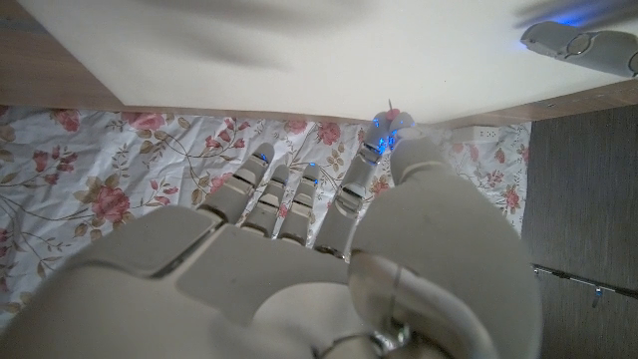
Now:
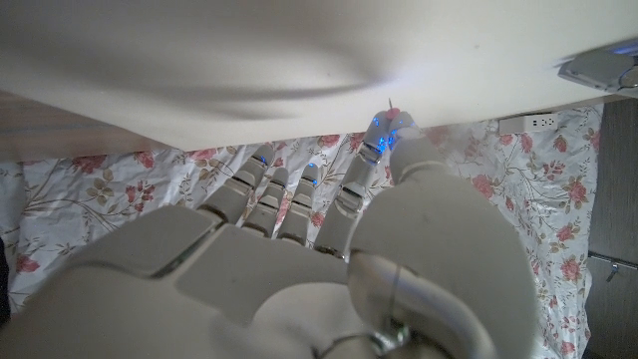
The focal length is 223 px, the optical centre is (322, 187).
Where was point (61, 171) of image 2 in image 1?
out of view
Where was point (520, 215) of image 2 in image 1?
hidden
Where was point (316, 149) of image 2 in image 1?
[282, 134]
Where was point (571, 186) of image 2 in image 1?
[508, 194]
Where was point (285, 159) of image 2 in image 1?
[247, 140]
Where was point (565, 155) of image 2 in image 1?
[503, 166]
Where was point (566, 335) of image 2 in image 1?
hidden
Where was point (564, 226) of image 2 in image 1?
hidden
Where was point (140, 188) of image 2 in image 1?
[55, 156]
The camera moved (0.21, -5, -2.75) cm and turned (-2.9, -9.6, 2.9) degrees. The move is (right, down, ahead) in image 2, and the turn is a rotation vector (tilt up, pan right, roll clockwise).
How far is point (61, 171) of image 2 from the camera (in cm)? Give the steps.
Match in image 1: out of view, so can't triangulate
Depth: about 43.2 cm
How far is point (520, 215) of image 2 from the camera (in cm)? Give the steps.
Match in image 1: hidden, so can't triangulate
Depth: about 69.5 cm
